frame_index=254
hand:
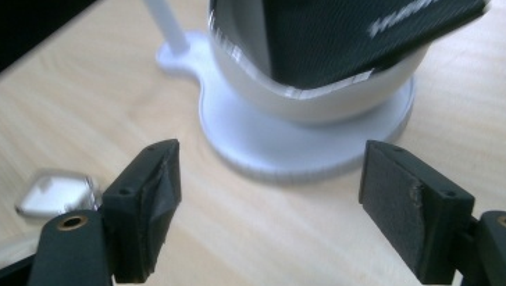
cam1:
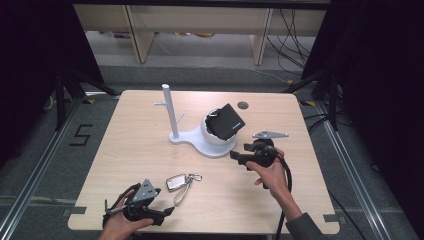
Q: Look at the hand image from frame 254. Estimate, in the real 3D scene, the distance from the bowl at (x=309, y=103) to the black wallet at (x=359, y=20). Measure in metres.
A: 0.050
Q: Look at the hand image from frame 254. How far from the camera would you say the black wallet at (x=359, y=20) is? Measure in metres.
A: 0.159
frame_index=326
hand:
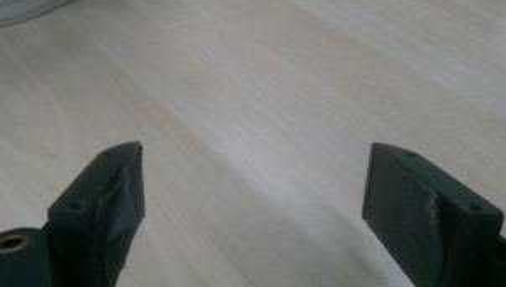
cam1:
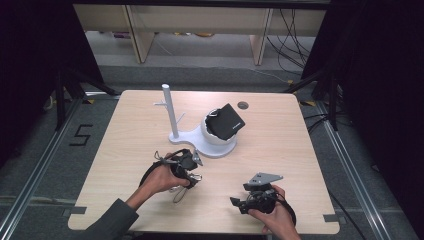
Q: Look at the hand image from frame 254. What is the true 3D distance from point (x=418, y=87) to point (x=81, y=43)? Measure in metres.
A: 0.431
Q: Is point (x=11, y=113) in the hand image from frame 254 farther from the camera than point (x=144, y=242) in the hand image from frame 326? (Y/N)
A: Y
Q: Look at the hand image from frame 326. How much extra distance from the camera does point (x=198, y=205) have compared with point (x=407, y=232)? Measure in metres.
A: 0.052
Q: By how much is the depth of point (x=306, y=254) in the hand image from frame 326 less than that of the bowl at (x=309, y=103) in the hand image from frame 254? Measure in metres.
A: 0.044
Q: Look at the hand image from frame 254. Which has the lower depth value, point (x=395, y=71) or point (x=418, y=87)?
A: point (x=395, y=71)
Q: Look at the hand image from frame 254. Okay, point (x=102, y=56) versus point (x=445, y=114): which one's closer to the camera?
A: point (x=445, y=114)
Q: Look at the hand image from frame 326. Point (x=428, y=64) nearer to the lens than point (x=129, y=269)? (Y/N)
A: N
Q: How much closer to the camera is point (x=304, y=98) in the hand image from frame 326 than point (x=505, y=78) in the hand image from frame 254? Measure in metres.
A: 0.066
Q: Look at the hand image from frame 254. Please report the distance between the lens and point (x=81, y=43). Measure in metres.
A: 0.422
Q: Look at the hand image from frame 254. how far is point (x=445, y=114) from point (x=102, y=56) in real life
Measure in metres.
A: 0.384
